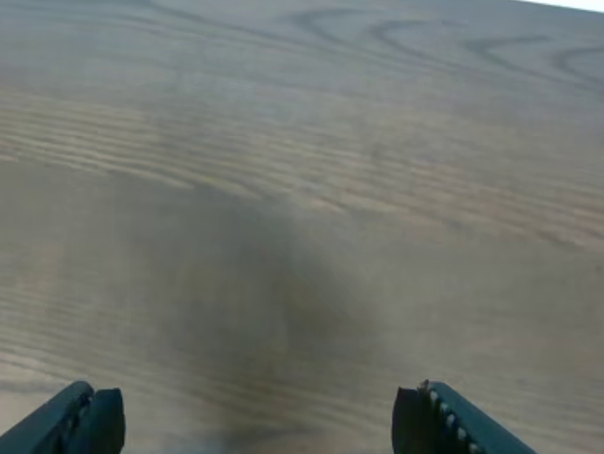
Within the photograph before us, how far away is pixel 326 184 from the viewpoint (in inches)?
19.01

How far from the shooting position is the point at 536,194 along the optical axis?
50.6 cm

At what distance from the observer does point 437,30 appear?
2.031 ft

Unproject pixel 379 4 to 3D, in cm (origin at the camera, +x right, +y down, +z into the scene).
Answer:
(9.0, -26.1, 63.4)

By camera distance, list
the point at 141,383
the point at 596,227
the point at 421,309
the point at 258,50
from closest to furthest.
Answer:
the point at 141,383 → the point at 421,309 → the point at 596,227 → the point at 258,50

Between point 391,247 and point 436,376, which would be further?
point 391,247

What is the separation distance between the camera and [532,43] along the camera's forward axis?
0.62 m

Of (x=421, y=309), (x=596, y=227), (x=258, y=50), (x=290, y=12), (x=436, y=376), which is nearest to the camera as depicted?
(x=436, y=376)

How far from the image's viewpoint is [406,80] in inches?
22.40

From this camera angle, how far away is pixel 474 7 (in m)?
0.65

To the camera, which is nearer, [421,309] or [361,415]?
[361,415]

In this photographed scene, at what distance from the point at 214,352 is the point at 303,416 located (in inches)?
3.06

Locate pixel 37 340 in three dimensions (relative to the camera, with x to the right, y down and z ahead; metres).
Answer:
(-0.192, 0.082, 0.376)

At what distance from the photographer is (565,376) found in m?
0.41

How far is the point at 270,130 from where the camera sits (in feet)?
1.67

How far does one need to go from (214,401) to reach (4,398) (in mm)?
144

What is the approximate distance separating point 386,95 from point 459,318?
0.796ft

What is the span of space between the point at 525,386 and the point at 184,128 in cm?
35.6

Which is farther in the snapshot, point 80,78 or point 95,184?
point 80,78

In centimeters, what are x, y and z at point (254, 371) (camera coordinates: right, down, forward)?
(-3.5, 10.4, 38.6)

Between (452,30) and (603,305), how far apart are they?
341mm

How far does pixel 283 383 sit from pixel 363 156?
0.740ft

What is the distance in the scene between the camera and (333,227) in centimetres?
46.0
